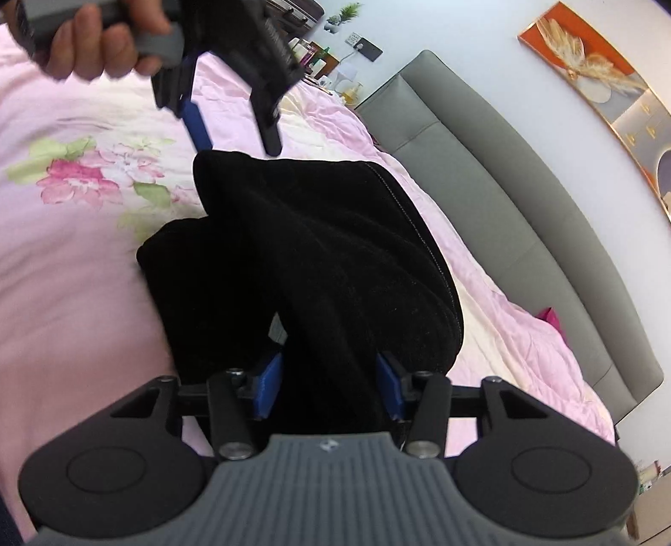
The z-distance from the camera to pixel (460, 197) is one hundred ten centimetres.
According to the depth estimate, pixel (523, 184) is one hundred five centimetres from the camera.
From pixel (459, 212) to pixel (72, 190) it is one hundred fifteen centimetres.
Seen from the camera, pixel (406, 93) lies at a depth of one hundred twenty centimetres.
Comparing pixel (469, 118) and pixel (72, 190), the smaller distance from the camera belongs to pixel (72, 190).
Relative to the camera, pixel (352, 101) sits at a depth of one hundred forty-two centimetres.
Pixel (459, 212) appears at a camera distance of one hundred ten centimetres.
